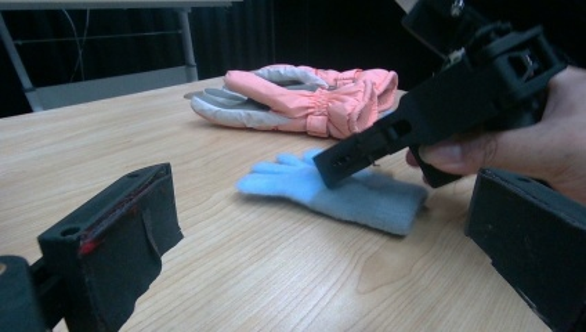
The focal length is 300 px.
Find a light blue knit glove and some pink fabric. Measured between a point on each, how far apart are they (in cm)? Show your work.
Light blue knit glove: at (375, 201), depth ≈ 19.8 cm
Pink fabric: at (336, 112), depth ≈ 29.5 cm
Difference across the image ≈ 7.7 cm
Depth difference = 29.5 - 19.8 = 9.7 cm
Total distance = √(difference across the image² + depth difference²) = √(7.7² + 9.7²) = 12.4 cm
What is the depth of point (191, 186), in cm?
24.5
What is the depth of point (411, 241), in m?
0.188
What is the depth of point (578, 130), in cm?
12.5
